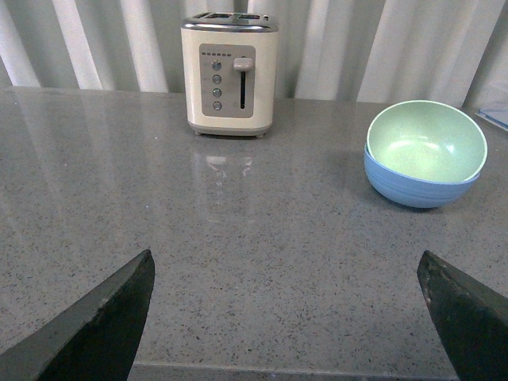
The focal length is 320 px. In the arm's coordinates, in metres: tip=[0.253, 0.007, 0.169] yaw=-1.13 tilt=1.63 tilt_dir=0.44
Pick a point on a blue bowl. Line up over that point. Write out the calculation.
Blue bowl: at (416, 183)
Spot straight below the gripper: below the picture
Offset right in the picture ≈ 0.169 m
Offset up in the picture ≈ 0.225 m
Picture right, in the arm's axes = (cos(yaw), sin(yaw)) = (cos(-1.13), sin(-1.13)) = (0.427, -0.904)
Picture up, in the arm's axes = (-sin(yaw), cos(yaw)) = (0.904, 0.427)
Move = offset right × picture right + offset up × picture up = 0.169 × (0.427, -0.904) + 0.225 × (0.904, 0.427) = (0.276, -0.057) m
Target = tip + move = (0.253, 0.007) + (0.276, -0.057) = (0.529, -0.050) m
Length of the move = √(0.276² + (-0.057)²) = 0.282 m
Already lined up (within 0.02 m)? 0.282 ≥ 0.02, so no
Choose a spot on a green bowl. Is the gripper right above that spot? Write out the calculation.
Green bowl: at (425, 140)
Spot straight below the gripper: below the picture
Offset right in the picture ≈ 0.226 m
Offset up in the picture ≈ 0.328 m
Picture right, in the arm's axes = (cos(yaw), sin(yaw)) = (cos(-1.13), sin(-1.13)) = (0.427, -0.904)
Picture up, in the arm's axes = (-sin(yaw), cos(yaw)) = (0.904, 0.427)
Move = offset right × picture right + offset up × picture up = 0.226 × (0.427, -0.904) + 0.328 × (0.904, 0.427) = (0.393, -0.064) m
Target = tip + move = (0.253, 0.007) + (0.393, -0.064) = (0.646, -0.057) m
Length of the move = √(0.393² + (-0.064)²) = 0.398 m
Lined up (within 0.02 m)? 0.398 ≥ 0.02, so no
